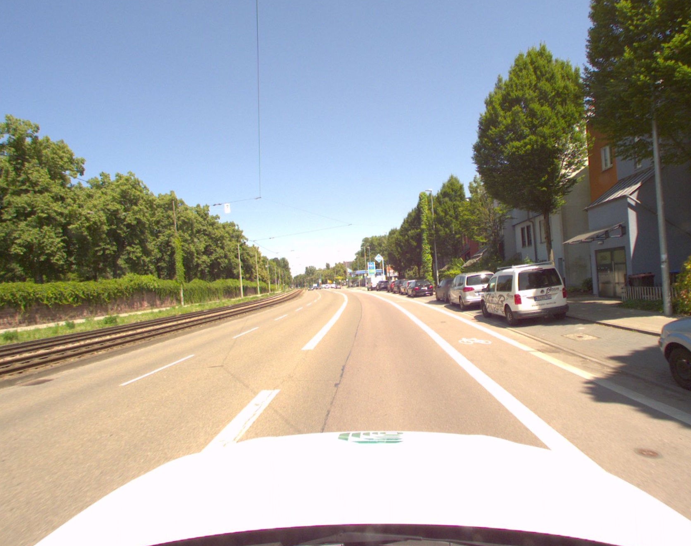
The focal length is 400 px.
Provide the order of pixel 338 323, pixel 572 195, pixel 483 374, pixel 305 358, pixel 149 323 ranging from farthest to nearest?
1. pixel 149 323
2. pixel 572 195
3. pixel 338 323
4. pixel 305 358
5. pixel 483 374

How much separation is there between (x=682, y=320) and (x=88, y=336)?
21558mm

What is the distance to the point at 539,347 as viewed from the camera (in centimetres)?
895

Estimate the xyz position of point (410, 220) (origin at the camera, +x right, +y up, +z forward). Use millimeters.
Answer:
(8257, 6444, 50297)

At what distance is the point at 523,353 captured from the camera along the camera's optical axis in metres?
8.32

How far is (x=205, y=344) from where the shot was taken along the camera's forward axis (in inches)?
508

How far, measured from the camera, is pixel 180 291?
48613mm

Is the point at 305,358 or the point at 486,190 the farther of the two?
the point at 486,190

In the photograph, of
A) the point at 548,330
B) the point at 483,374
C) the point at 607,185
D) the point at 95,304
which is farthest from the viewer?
the point at 95,304

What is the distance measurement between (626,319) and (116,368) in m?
13.0

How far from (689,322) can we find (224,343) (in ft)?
36.5

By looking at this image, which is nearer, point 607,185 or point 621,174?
point 621,174

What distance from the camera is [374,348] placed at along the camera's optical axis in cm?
923

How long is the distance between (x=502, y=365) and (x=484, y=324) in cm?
654

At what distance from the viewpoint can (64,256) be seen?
3176 cm

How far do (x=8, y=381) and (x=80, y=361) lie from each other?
213 centimetres

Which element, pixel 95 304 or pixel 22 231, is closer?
pixel 22 231

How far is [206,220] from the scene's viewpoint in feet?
226

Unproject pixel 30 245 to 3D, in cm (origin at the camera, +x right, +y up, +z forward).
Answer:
(-2224, 190, 2979)

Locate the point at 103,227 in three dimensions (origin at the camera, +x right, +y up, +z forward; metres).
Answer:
(-21.04, 3.92, 36.41)

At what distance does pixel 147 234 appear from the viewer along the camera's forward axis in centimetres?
4784

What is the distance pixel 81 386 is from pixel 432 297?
87.9 ft

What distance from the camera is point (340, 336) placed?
11.6 metres
